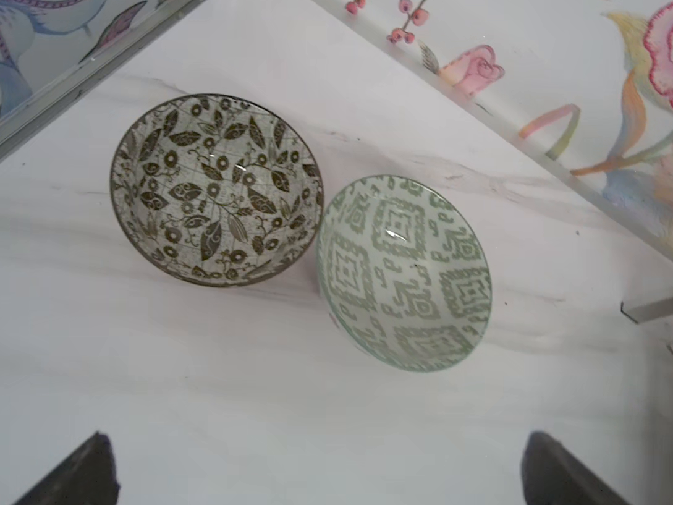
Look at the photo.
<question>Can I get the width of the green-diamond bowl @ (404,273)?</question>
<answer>approx. 4.3 inches</answer>
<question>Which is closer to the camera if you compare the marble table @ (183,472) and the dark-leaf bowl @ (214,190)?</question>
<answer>the marble table</answer>
